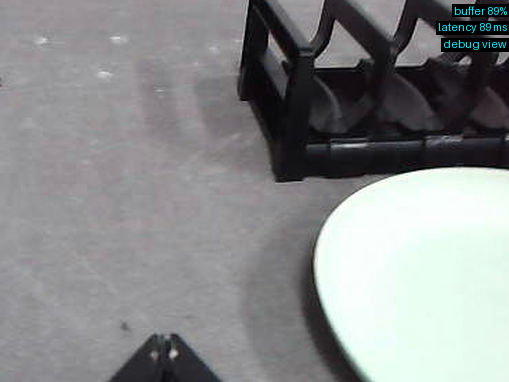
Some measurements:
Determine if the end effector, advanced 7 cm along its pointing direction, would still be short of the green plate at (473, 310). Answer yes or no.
Yes.
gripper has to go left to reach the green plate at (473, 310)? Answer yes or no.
No.
